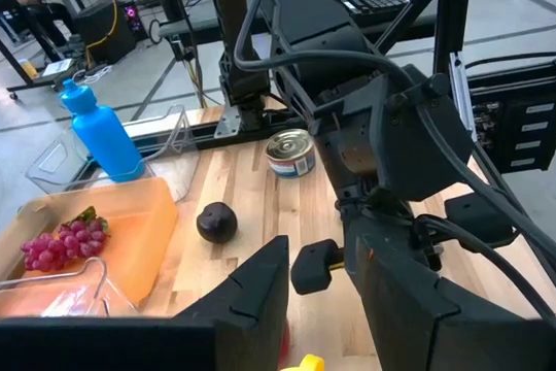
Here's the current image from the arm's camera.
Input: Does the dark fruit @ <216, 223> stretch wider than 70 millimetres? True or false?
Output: False
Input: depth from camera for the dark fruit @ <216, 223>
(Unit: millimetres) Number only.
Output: 464
